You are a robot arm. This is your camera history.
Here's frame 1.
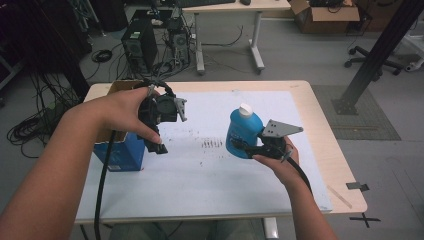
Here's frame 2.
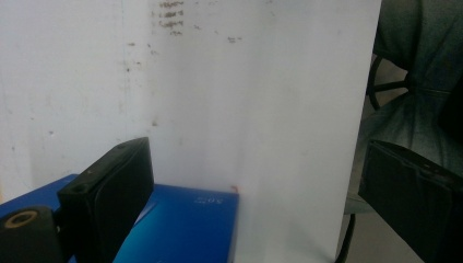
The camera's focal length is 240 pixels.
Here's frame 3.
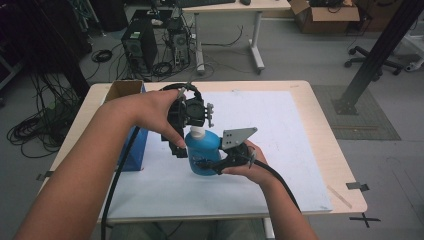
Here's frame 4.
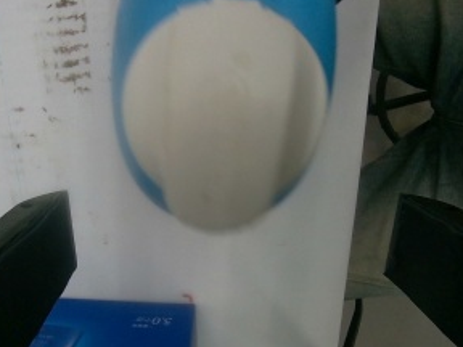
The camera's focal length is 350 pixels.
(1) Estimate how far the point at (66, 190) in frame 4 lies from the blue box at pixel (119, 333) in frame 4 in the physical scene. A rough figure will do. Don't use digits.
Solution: thirteen centimetres
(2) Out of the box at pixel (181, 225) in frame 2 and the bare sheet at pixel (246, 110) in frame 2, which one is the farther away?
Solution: the bare sheet
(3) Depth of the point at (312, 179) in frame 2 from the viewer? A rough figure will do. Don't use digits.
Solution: thirty-one centimetres
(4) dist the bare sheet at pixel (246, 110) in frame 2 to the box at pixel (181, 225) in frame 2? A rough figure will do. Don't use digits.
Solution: fifteen centimetres
